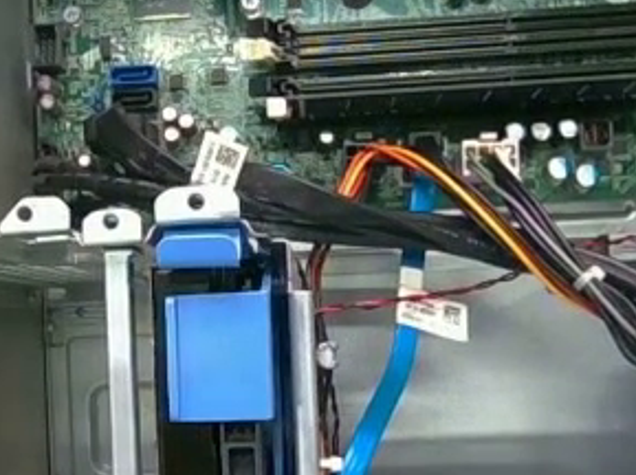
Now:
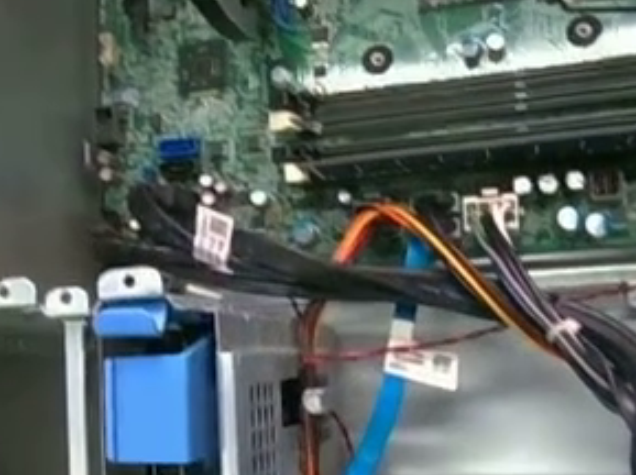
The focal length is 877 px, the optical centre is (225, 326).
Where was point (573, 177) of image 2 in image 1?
[566, 124]
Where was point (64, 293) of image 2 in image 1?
[108, 216]
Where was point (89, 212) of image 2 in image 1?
[26, 145]
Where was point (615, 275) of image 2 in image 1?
[591, 230]
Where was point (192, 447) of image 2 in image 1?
[274, 400]
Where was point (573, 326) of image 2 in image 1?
[599, 274]
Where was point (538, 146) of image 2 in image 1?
[538, 90]
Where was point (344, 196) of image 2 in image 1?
[326, 137]
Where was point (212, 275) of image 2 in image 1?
hidden
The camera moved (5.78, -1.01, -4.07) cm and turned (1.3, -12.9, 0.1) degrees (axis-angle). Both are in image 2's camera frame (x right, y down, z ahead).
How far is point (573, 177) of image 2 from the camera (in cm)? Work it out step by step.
Match in image 1: (566, 124)
Lens distortion: small
With the camera's turn undone = (566, 124) rotated by (-1.3, 12.9, -0.1) degrees = (817, 120)
Parallax in x = 817 - 573 = 244 px
Pixels from centre = 817 - 225 = 592 px
Depth = (focal length * move right - pixels from centre * move ahead) / parallax = (877 * 5.78 - 592 * (-4.07)) / 244 = (5069.06 - (-2409.44)) / 244 = 7478.5 / 244 = 30.6 cm
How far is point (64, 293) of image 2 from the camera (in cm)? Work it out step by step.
Match in image 1: (108, 216)
Lens distortion: small
With the camera's turn undone = (108, 216) rotated by (-1.3, 12.9, -0.1) degrees = (306, 237)
Parallax in x = 306 - 64 = 242 px
Pixels from centre = 306 - 225 = 81 px
Depth = (focal length * move right - pixels from centre * move ahead) / parallax = (877 * 5.78 - 81 * (-4.07)) / 242 = (5069.06 - (-329.67)) / 242 = 5398.73 / 242 = 22.3 cm
